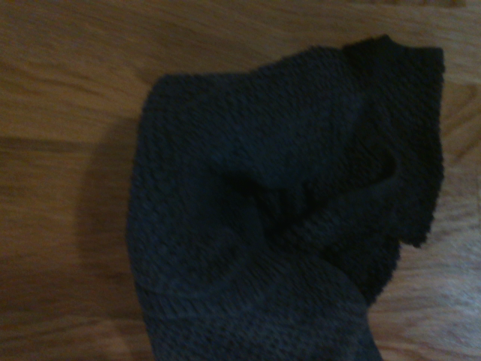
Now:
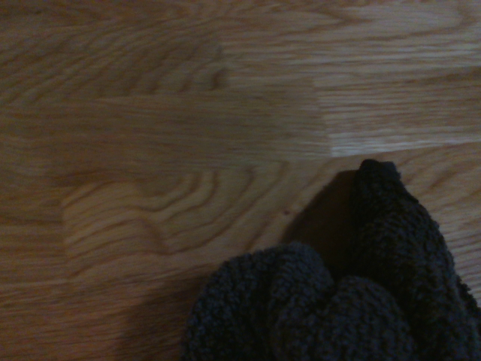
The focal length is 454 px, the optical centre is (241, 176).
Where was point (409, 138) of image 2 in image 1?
out of view
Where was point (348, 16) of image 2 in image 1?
out of view
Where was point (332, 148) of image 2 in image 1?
out of view
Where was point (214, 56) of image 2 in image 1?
out of view
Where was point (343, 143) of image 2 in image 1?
out of view
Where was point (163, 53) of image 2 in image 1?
out of view
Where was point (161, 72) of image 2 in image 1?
out of view
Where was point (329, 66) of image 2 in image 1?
out of view
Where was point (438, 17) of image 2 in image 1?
out of view
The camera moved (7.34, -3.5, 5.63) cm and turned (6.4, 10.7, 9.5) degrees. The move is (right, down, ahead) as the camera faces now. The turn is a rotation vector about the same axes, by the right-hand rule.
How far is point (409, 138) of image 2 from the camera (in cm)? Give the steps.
Same point in image 1: out of view, so can't triangulate
Depth: about 25.3 cm
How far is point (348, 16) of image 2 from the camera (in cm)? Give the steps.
Same point in image 1: out of view, so can't triangulate
Depth: about 27.8 cm
